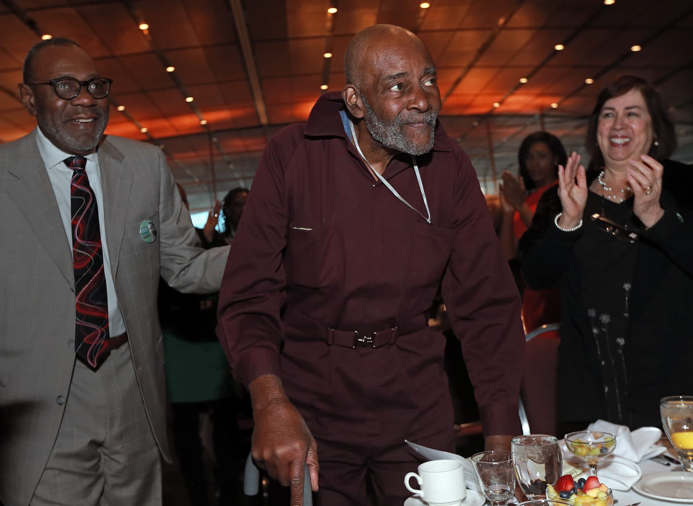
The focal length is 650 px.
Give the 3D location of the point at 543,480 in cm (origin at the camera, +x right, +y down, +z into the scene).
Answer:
(33, 38, 108)

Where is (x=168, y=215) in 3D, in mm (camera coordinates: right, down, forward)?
(-613, -128, 2225)

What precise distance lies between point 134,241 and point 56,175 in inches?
12.9

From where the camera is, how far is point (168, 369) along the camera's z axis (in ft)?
11.3

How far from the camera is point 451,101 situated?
11109 millimetres

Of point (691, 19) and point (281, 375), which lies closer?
point (281, 375)

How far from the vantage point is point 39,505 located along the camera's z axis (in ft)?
6.12

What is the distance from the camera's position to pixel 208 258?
2219 mm

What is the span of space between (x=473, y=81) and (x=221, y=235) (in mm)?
7459

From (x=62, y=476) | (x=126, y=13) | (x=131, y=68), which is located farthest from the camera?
(x=131, y=68)

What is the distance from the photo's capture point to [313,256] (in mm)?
1616

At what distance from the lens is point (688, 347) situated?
195 centimetres

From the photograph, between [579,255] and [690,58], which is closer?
[579,255]

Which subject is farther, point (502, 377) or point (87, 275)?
point (87, 275)

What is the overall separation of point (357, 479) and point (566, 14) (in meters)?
7.93

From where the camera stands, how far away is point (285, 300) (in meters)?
1.69

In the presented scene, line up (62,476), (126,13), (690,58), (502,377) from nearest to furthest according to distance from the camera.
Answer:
1. (502,377)
2. (62,476)
3. (126,13)
4. (690,58)

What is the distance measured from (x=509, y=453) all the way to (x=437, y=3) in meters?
7.13

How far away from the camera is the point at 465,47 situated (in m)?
8.74

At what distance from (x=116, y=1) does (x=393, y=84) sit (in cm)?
590

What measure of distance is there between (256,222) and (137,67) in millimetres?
7337

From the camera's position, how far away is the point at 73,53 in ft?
6.74

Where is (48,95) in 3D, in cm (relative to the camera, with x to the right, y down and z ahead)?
(-94, -49, 203)
